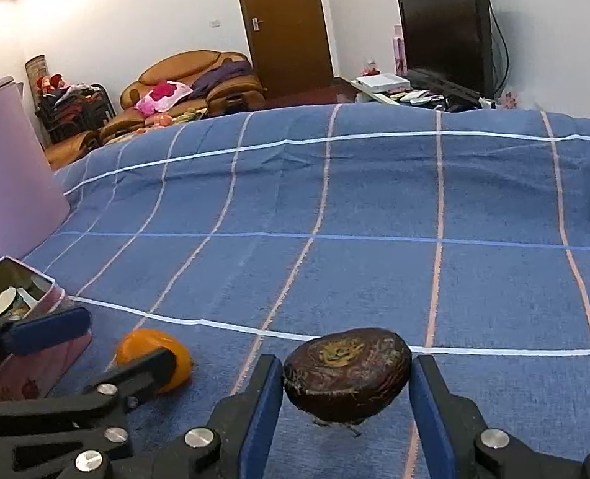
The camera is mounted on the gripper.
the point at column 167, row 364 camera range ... 160 mm
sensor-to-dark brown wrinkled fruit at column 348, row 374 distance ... 107 mm
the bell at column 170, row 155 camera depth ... not in view
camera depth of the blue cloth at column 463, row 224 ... 241 mm
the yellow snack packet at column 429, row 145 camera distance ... yellow snack packet not found
